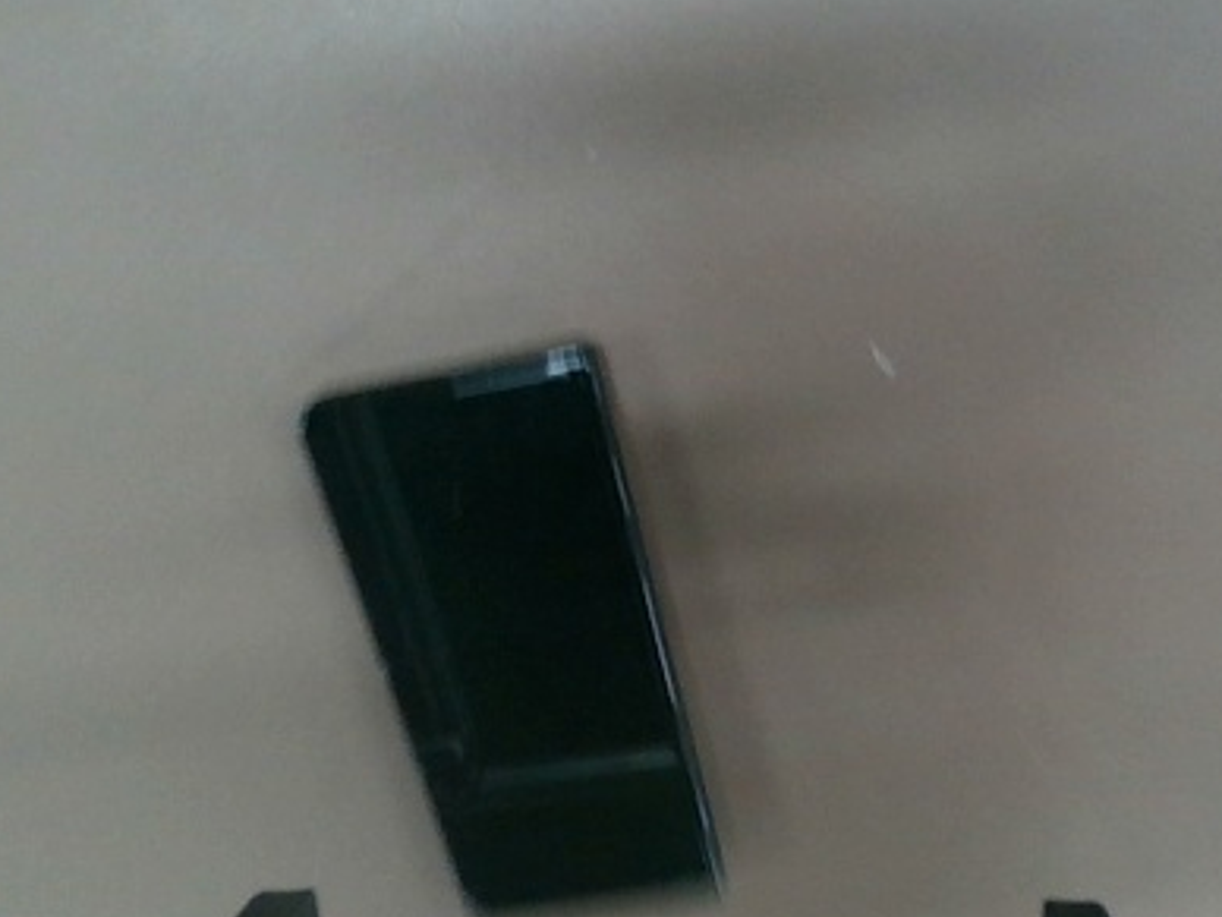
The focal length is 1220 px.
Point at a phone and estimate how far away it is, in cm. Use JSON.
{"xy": [473, 480], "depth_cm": 29.5}
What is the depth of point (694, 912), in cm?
35.8
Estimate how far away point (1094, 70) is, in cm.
27.2
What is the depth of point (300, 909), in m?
0.146
